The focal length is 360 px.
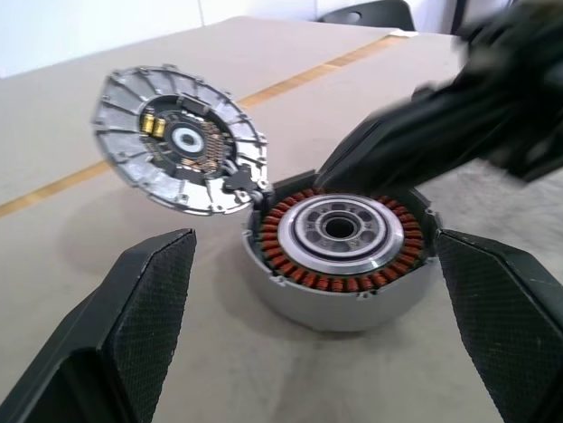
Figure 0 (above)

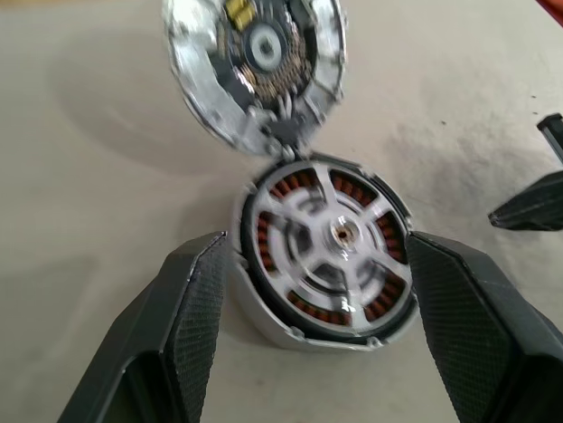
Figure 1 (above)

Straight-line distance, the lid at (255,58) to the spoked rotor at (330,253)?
92 mm
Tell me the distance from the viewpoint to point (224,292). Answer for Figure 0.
170 mm
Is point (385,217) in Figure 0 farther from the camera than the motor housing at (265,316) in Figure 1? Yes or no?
Yes
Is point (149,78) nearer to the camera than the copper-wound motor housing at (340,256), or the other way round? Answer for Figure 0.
The copper-wound motor housing at (340,256)
